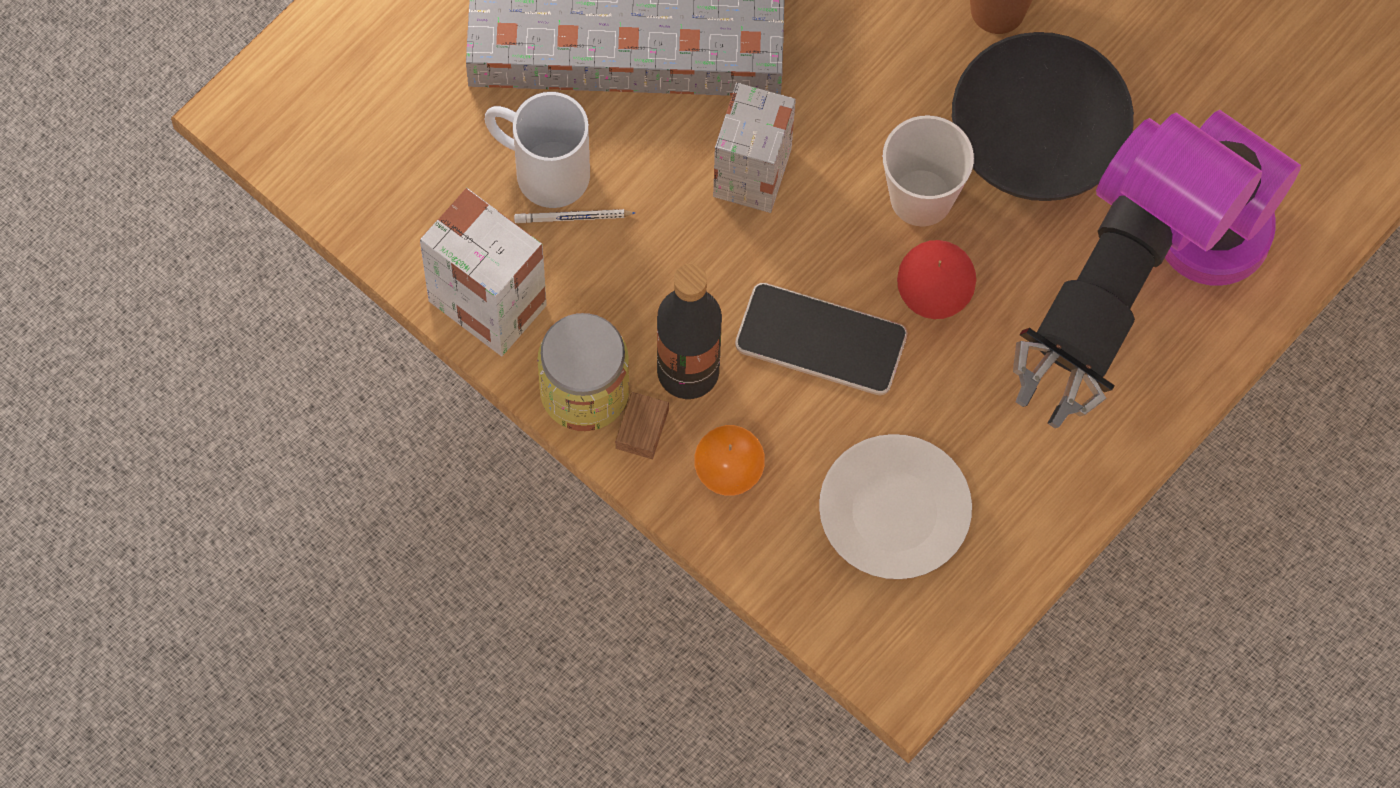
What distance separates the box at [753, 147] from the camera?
12.1 ft from the camera.

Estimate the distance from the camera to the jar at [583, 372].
11.8 ft from the camera.

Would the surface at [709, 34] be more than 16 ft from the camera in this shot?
no

